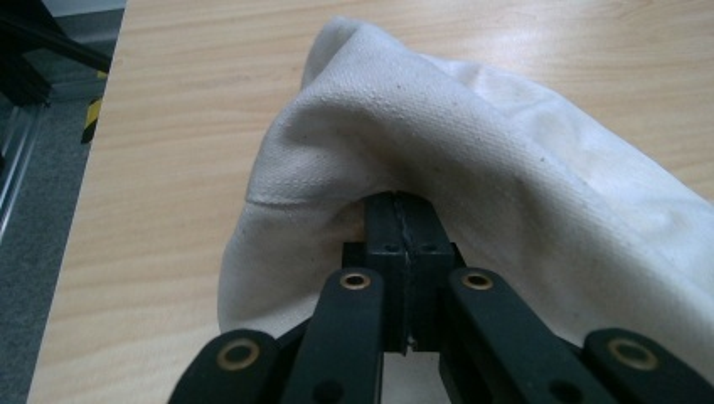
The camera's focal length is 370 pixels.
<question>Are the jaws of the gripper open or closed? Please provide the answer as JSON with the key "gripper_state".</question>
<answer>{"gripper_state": "closed"}</answer>
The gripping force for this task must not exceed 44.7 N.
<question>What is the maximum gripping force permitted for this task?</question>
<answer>44.7 N</answer>
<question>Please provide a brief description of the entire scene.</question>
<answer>A black robotic gripper is positioned over a light wood-grain table, against a rumpled piece of cream-coloured fabric. At the left, beyond the edge of the table, a grey floor is visible, together with dark equipment and a yellow and black marking.</answer>
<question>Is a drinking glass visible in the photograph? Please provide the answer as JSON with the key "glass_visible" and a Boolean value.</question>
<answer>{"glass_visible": false}</answer>
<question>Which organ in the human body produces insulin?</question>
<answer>The pancreas</answer>
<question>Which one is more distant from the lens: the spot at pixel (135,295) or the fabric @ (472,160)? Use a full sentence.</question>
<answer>Of the spot at pixel (135,295) and the fabric @ (472,160), the camera is farther from the spot at pixel (135,295).</answer>
